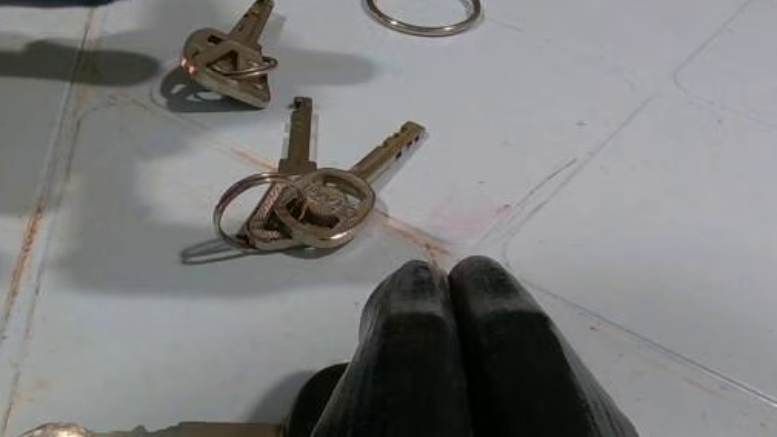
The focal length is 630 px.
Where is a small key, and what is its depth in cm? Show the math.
Pixel: (230, 63)
Edge pixels: (182, 52), (262, 52)
Span in pixels = 262 − 182 = 80 px
Real span ≈ 2.3 cm
Distance from the camera = focal length × real span ÷ span in pixels = 630 × 2.3 ÷ 80 = 18.1 cm
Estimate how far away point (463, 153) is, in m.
0.175
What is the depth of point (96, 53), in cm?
19.0
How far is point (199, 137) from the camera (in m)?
0.171
